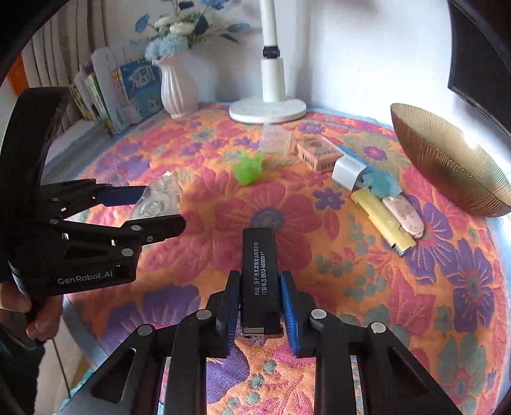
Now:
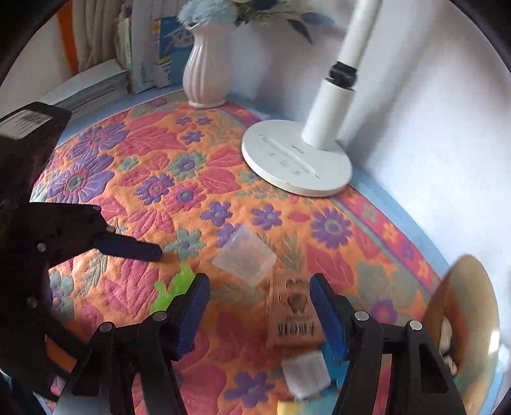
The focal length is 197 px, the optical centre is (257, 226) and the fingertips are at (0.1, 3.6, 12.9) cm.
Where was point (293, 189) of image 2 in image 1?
[277, 119]
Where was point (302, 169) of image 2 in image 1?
[275, 110]
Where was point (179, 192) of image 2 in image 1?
[211, 144]
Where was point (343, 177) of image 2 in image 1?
[302, 106]
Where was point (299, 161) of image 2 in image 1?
[271, 108]
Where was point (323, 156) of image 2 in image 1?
[283, 103]
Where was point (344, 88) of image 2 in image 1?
[275, 58]
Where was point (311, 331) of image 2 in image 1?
[333, 152]
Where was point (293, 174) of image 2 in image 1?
[272, 113]
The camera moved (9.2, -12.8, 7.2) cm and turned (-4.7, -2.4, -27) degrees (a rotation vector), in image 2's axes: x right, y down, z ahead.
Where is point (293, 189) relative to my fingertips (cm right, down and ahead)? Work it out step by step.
Same point in image 1: (277, 119)
Lens distortion: too large to triangulate
Estimated depth ≈ 21.4 cm
Right of the camera = (x − centre x) × depth ÷ focal length = (293 − 257) × 21.4 ÷ 197 = 3.9 cm
Down from the camera = (y − centre y) × depth ÷ focal length = (189 − 226) × 21.4 ÷ 197 = -4.0 cm
Offset = (right, down, depth) − fingertips = (3.9, -4.0, 21.4) − (0.1, 3.6, 12.9) = (3.8, -7.6, 8.5) cm
Between the fingers? no
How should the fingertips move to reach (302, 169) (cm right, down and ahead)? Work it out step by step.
Same point in image 1: (275, 110)
Lens distortion: too large to triangulate
Estimated depth ≈ 22.7 cm
Right of the camera ≈ 5.4 cm
Down from the camera ≈ -6.9 cm
Offset = (right, down, depth) − fingertips = (5.4, -6.9, 22.7) − (0.1, 3.6, 12.9) = (5.3, -10.5, 9.8) cm
Between the fingers? no
